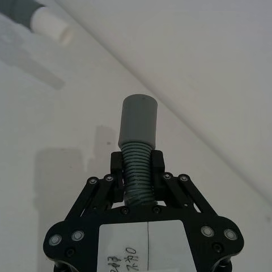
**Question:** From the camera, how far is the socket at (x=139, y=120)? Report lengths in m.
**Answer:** 0.175m.

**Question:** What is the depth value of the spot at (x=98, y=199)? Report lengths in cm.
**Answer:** 13.6cm.

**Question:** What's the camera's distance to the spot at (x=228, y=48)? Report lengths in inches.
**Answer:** 12.1in.

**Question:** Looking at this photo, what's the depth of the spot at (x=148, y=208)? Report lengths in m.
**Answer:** 0.119m.

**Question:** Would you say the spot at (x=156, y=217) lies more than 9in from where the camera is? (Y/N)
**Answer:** N.

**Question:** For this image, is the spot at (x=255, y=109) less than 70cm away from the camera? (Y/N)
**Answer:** Y.

